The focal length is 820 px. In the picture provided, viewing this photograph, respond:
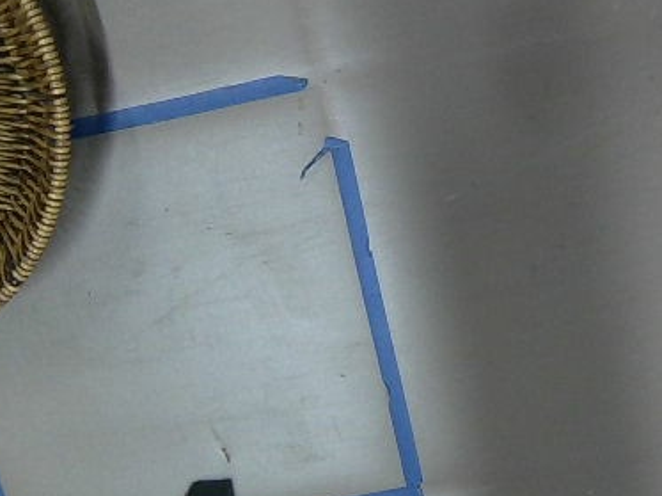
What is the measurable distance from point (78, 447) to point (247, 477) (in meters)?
0.10

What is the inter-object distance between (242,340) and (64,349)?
0.10 m

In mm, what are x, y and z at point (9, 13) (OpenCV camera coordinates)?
(-153, -113, 407)

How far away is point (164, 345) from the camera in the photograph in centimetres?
46.3

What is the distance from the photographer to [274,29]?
1.355 ft

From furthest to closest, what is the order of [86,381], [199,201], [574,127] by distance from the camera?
1. [86,381]
2. [199,201]
3. [574,127]

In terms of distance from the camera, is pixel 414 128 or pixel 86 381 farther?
pixel 86 381

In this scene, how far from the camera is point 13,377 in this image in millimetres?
477

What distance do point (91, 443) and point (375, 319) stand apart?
0.18 m

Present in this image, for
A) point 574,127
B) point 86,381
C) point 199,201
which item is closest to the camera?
point 574,127

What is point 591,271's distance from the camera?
429 mm

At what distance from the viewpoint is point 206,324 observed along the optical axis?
0.46 m

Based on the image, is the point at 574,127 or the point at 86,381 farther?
the point at 86,381

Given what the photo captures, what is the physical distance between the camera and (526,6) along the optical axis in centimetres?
39.8

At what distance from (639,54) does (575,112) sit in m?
0.04

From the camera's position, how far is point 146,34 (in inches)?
16.53

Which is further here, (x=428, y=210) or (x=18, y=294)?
(x=18, y=294)

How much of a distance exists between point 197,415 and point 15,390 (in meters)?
0.10

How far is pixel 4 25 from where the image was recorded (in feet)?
1.36

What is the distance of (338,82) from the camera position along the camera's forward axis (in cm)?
41.7

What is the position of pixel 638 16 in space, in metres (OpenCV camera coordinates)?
(0.152, -0.115, 0.394)

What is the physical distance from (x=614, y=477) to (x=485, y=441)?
0.08 m

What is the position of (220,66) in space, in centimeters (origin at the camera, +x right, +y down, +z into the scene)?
(-5.5, -9.2, 42.0)
